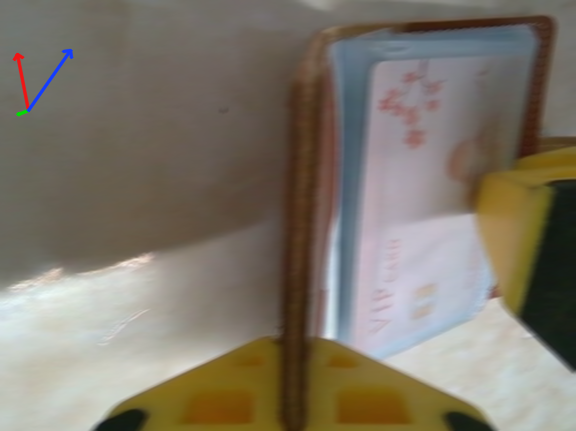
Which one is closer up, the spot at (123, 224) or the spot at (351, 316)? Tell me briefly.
It's the spot at (123, 224).
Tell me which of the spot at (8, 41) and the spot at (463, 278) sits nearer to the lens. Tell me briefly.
The spot at (8, 41) is closer to the camera.
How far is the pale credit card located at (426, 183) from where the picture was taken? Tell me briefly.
Maybe 0.126 m.
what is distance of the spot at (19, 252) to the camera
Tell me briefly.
Maybe 0.101 m.
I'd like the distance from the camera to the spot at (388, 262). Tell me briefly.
The depth is 0.129 m.
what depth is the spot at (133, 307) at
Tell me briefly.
That's 0.118 m.
